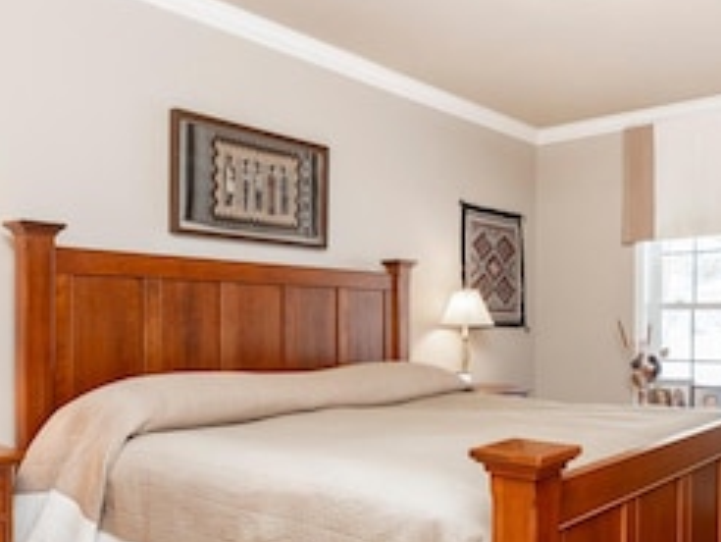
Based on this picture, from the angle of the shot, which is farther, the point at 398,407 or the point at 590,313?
the point at 590,313

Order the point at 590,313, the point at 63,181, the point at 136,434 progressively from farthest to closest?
the point at 590,313 > the point at 63,181 > the point at 136,434

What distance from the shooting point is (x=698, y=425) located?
82.9 inches

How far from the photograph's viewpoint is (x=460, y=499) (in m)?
1.46

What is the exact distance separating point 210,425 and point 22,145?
1.20m

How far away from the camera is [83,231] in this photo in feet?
9.94

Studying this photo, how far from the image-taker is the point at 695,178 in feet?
13.8

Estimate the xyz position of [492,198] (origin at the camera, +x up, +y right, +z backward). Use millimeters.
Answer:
(440, 877, -4718)

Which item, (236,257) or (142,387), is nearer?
(142,387)

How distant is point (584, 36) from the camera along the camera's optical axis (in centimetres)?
349

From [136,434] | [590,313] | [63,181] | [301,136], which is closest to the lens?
[136,434]

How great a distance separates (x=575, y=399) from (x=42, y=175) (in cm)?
330

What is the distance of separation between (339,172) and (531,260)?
5.66ft

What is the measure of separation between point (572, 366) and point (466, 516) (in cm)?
358

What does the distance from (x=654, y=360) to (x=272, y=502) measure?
3.04 meters

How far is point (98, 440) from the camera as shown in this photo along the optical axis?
2396 millimetres

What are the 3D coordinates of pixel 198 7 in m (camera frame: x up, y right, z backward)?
(1.07, -0.62, -3.36)

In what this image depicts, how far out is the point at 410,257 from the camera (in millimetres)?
4201

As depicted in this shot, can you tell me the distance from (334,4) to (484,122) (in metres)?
1.62

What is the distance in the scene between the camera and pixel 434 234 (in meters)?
4.33

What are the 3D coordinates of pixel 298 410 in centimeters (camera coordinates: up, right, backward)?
(-53, -20, -283)

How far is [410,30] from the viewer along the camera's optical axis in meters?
3.56

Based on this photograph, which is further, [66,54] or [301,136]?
[301,136]
